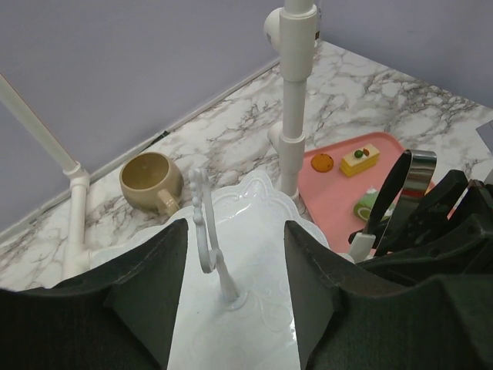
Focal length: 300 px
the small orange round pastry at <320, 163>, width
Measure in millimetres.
42 mm

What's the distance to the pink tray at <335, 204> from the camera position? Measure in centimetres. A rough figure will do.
52 cm from the camera.

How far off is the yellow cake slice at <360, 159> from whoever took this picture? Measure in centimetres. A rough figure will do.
Around 53 cm.

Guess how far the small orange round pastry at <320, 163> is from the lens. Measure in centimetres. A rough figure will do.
Its depth is about 57 cm.

